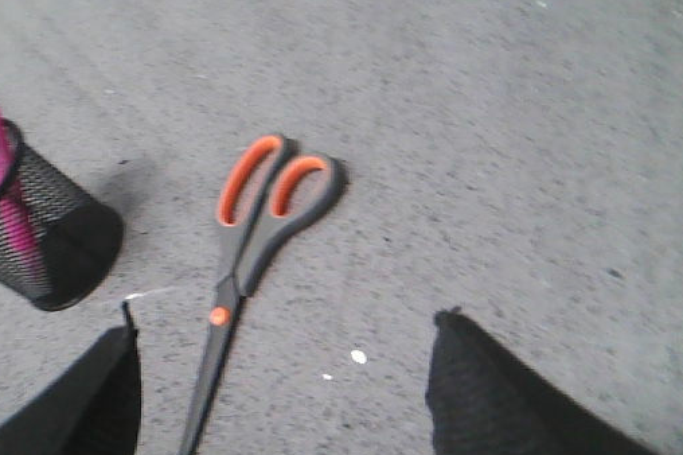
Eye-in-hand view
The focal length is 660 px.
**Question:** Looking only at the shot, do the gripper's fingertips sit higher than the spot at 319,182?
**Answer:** No.

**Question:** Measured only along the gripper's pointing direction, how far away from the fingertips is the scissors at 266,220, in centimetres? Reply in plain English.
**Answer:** The fingertips would draw level with the scissors at 266,220 after a forward move of 24.0 centimetres.

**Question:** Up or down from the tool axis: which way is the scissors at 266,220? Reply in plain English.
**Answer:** In the tool frame, pointing straight at the scissors at 266,220 requires the gripper to move down.

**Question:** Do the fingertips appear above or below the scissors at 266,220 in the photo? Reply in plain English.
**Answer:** The fingertips appear below the scissors at 266,220 in the photo.

